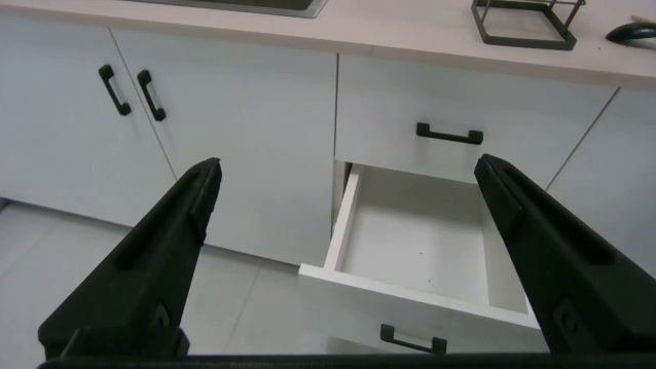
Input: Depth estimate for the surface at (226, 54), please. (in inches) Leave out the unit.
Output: 20.7
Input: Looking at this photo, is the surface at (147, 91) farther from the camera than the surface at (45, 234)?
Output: no
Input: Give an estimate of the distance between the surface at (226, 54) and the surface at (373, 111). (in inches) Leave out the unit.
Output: 9.9
